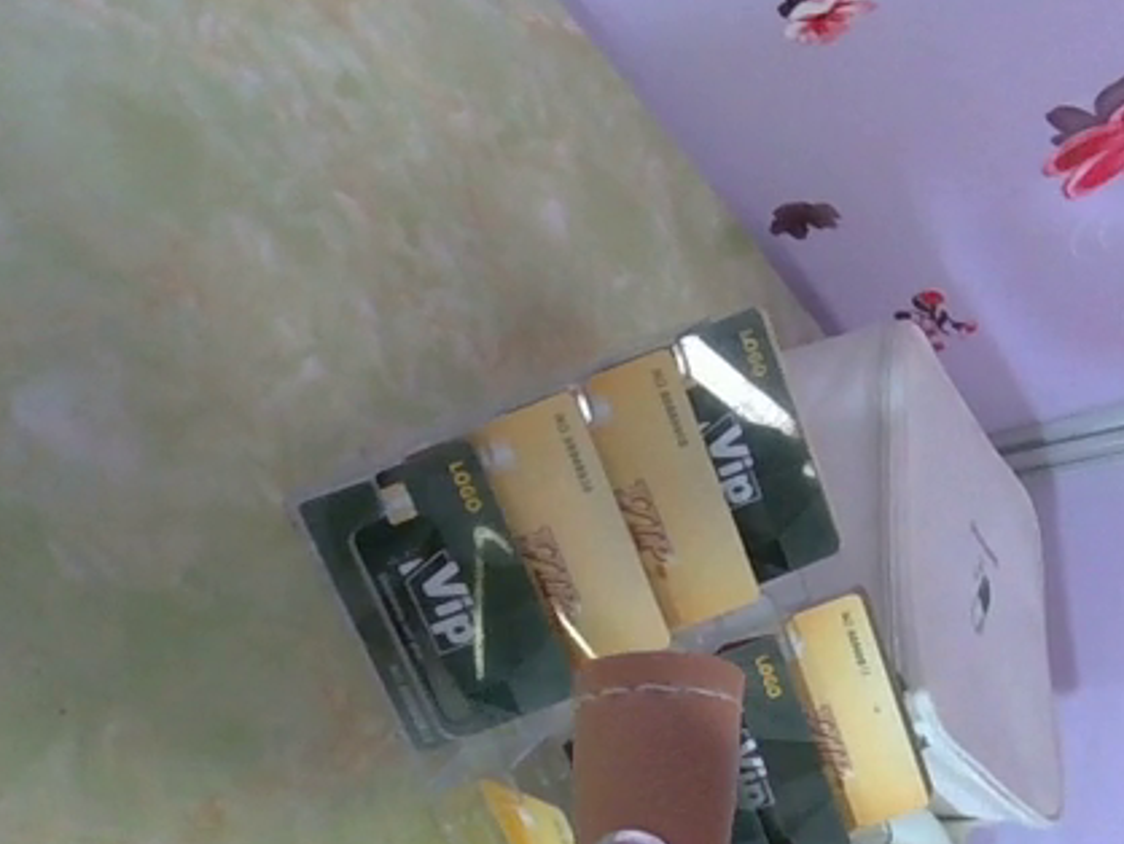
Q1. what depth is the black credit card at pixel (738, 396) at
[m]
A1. 0.335 m

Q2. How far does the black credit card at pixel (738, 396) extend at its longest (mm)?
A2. 85 mm

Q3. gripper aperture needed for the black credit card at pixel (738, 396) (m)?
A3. 0.030 m

